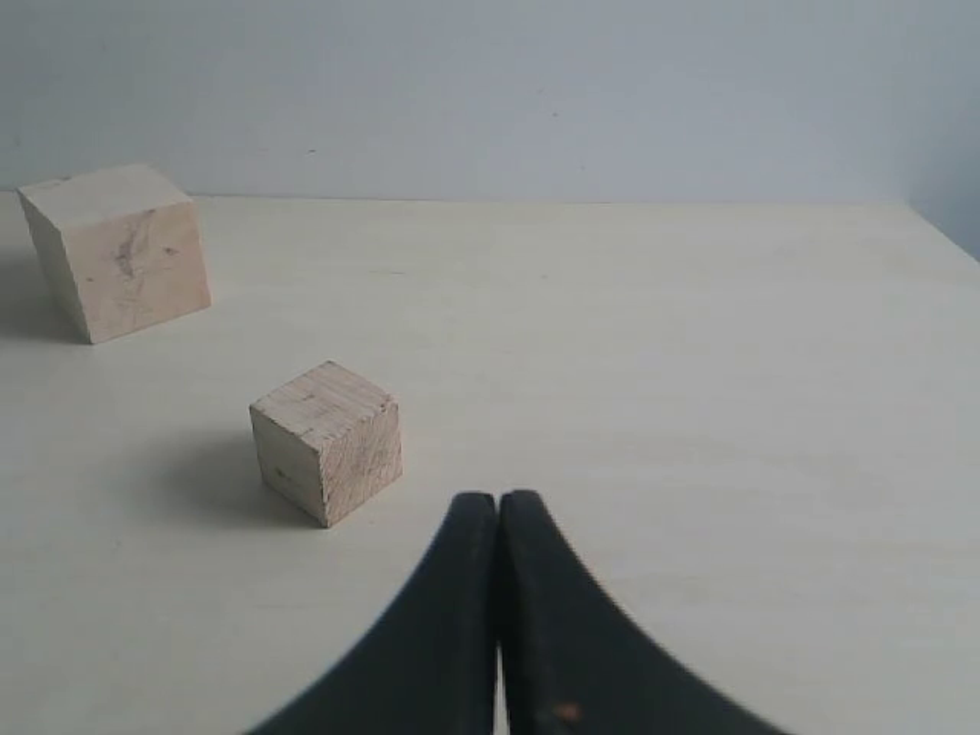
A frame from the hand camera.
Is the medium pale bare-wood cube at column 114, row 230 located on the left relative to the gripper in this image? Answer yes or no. yes
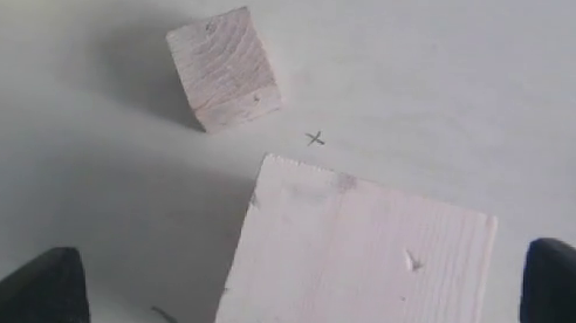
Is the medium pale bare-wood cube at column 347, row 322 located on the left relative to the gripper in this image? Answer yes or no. no
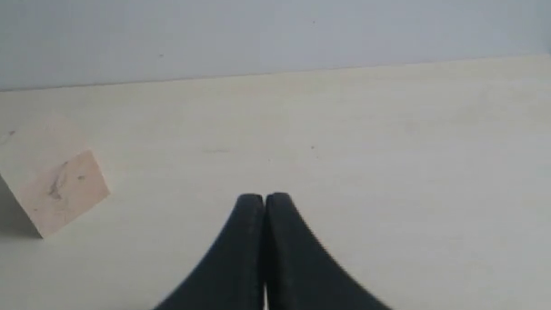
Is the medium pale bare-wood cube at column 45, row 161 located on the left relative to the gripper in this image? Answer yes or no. yes
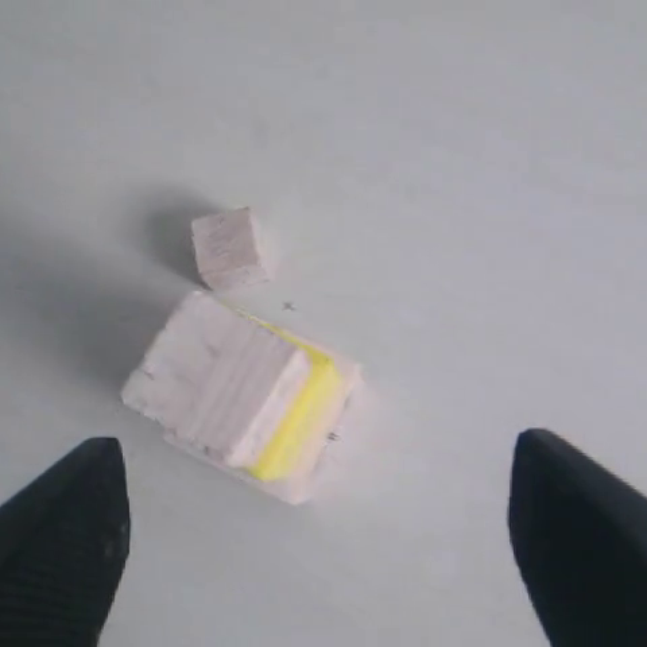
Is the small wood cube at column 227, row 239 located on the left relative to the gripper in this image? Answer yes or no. yes
